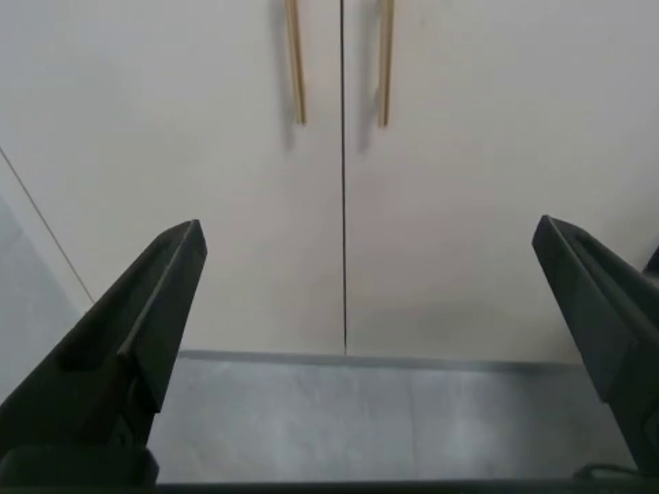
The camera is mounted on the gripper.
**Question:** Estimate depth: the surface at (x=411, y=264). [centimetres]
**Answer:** about 63.5 centimetres

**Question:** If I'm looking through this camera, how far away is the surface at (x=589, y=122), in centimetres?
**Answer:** about 47.0 centimetres

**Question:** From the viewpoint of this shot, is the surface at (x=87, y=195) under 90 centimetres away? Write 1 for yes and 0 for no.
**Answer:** 1

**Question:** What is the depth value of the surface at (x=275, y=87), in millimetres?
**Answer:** about 466 millimetres

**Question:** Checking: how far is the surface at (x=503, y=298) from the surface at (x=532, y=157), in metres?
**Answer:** about 0.251 metres

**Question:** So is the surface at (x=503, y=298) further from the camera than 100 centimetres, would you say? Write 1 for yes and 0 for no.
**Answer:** 0

